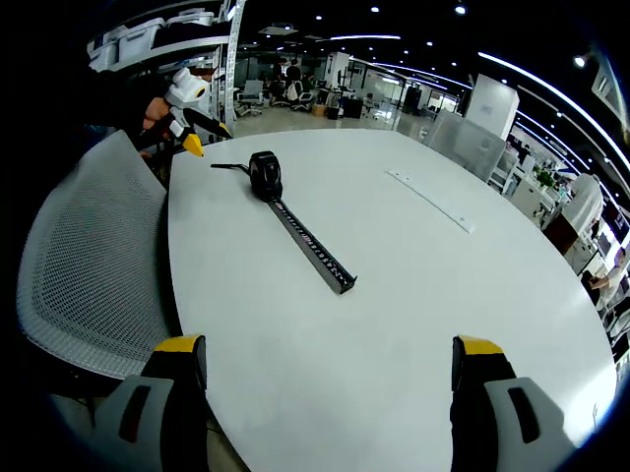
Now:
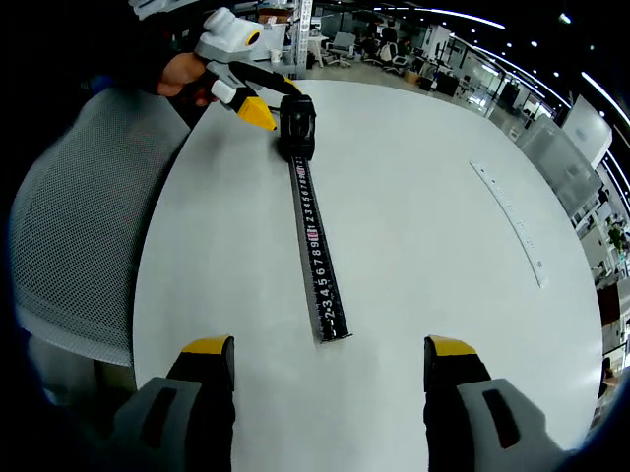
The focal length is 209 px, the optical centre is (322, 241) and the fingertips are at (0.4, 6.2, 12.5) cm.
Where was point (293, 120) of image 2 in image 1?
[268, 170]
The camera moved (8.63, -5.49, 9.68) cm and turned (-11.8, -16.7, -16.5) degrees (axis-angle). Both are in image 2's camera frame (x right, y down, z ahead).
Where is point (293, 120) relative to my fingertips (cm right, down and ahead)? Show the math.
In image 1: (268, 170)
Lens distortion: large, but it has little effect on this depth
With the camera's turn undone = (268, 170) rotated by (11.8, 16.7, 16.5) degrees = (358, 115)
Disparity in x = 358 - 293 = 65 px
Pixels from centre = 358 - 322 = 36 px
Depth = (focal length * move right - pixels from centre * move ahead) / disparity = (209 * 8.63 - 36 * 9.68) / 65 = (1803.67 - 348.48) / 65 = 1455.19 / 65 = 22.4 cm
Right of the camera ~ -3.5 cm
Down from the camera ~ -14.9 cm
From the fingertips = (right, down, depth) - fingertips = (-3.5, -14.9, 22.4) - (0.4, 6.2, 12.5) = (-3.9, -21.1, 9.9) cm
Is that point where the fingertips would close? no
